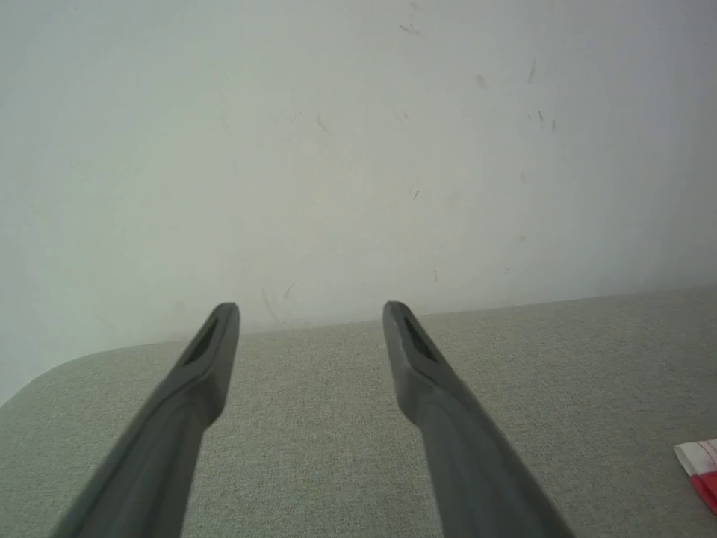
<question>How far back from the lens is pixel (122, 29) (cm)? Answer in JSON.</question>
<answer>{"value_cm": 38.7}</answer>
<question>How far from the camera would you say pixel (144, 83) is (cm)? Answer in JSON.</question>
<answer>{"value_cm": 41.4}</answer>
<question>Which is farther out, pixel (287, 134) or pixel (476, 287)? Answer in JSON.</question>
<answer>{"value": "pixel (476, 287)"}</answer>
